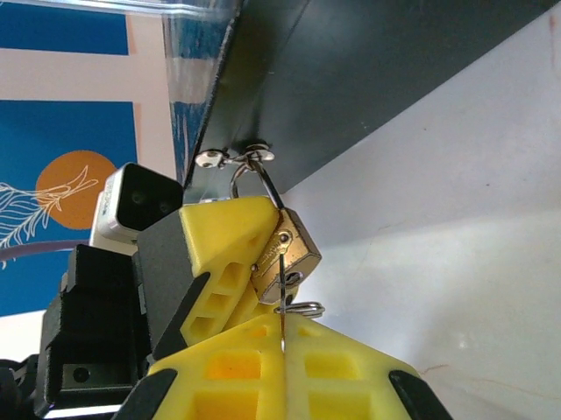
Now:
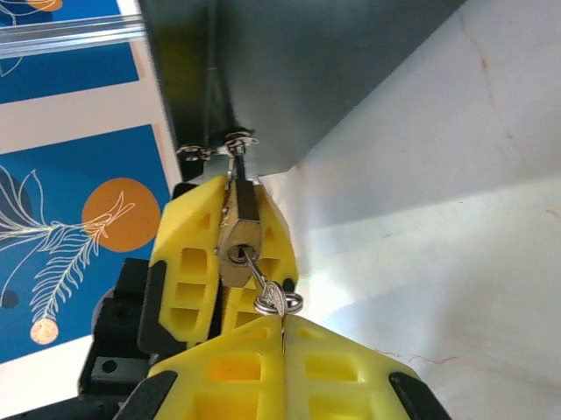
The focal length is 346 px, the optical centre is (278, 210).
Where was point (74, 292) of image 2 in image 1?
[10, 264]
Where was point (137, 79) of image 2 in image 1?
[126, 53]
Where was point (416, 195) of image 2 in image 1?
[430, 181]
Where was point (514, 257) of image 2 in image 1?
[544, 248]
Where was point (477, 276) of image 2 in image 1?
[491, 271]
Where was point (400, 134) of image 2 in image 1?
[423, 113]
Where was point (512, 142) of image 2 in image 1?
out of view
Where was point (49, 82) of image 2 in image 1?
[29, 35]
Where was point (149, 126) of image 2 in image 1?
[130, 104]
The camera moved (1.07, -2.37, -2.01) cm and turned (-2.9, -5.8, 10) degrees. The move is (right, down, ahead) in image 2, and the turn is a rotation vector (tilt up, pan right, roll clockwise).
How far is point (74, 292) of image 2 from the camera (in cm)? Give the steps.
In image 1: (10, 264)
Lens distortion: small
Without the rotation = (10, 264) rotated by (2.9, 5.8, -10) degrees = (75, 283)
Shift in y = 283 - 292 = -9 px, too small to triangulate
Depth ≈ 71.0 cm
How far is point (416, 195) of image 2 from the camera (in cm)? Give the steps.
In image 1: (430, 181)
Lens distortion: small
Without the rotation = (430, 181) rotated by (2.9, 5.8, -10) degrees = (466, 131)
Shift in y = 131 - 195 = -64 px
Pixels from centre = 131 - 210 = -79 px
Depth = (focal length × move down - pixels from centre × move ahead) / shift = (346 × (-2.37) - (-79) × (-2.01)) / (-64) = (-820.02 - 158.79) / (-64) = -978.81 / (-64) = 15.3 cm
